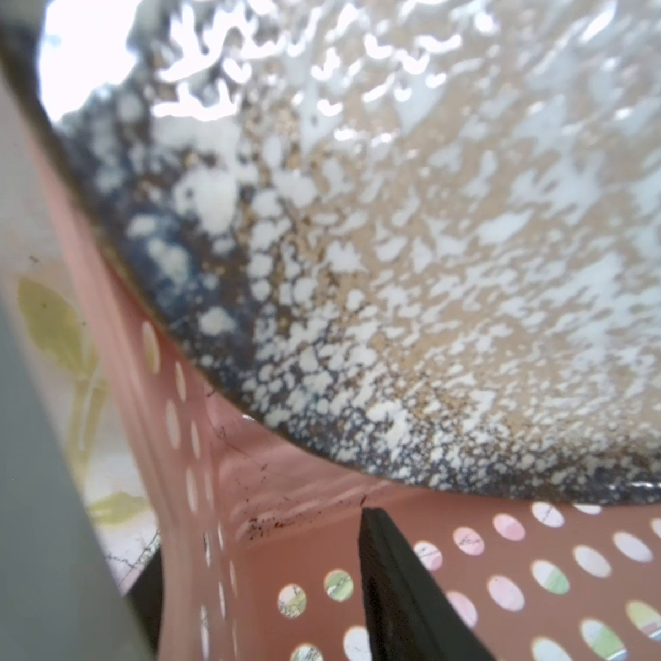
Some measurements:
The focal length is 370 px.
Q1. In the tool frame, what's the up-or-down component of the offset to the plate seen at <584, 281> from the tool axis?
[A] down by 0.062 m [B] up by 0.062 m
A1. B

Q2. Could you work out how far sideways the hand has to go to line up with the plate seen at <584, 281>?
[A] left by 0.059 m [B] right by 0.059 m
A2. B

Q3. how far in front of the tool tip is the plate seen at <584, 281>, along the approach
A3. 0.006 m

